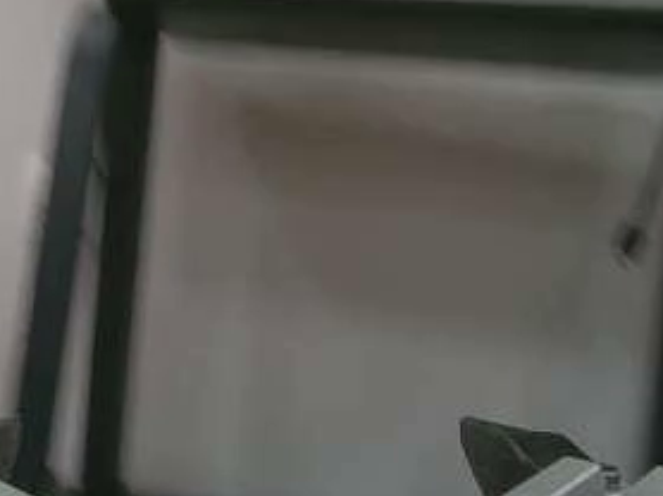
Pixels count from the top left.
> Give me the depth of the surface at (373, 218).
100.6 cm
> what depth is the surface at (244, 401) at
103.0 cm
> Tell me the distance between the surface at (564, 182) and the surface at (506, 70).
15.1 cm
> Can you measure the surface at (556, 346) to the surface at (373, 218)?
22.9 cm
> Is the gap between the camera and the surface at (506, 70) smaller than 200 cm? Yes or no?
yes
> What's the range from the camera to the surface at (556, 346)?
100.8 cm
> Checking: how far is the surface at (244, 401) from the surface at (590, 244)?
39.8 cm
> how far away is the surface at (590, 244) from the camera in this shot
99.7 cm
